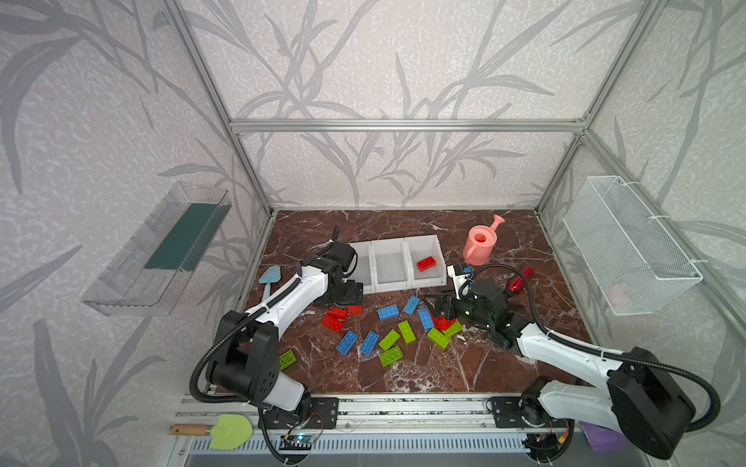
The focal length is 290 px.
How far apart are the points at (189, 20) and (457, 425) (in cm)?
126.0
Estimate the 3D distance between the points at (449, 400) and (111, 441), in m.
0.76
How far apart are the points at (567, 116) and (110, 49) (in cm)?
121.4
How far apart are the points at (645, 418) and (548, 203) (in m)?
0.95
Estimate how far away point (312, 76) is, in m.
0.86
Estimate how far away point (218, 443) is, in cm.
71.6
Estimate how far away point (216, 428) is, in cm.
72.7
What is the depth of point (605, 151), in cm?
88.0
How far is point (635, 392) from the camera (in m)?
0.42
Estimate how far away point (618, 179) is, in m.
0.81
